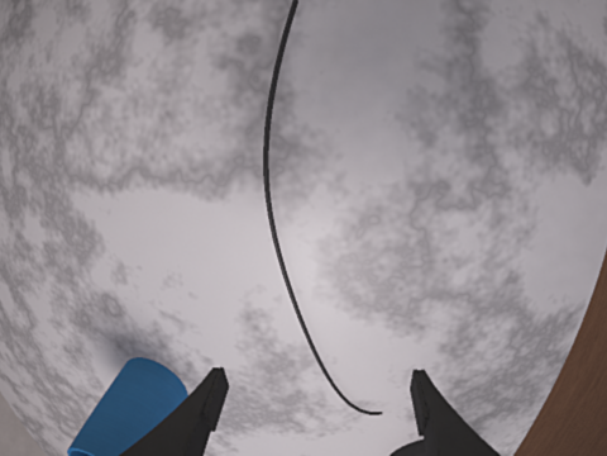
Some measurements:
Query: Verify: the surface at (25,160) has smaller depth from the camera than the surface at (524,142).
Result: no
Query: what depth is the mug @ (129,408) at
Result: 8.5in, roughly.
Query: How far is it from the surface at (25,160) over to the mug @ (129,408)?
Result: My estimate is 8.5in.
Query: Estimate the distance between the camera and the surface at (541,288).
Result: 8.2in from the camera.
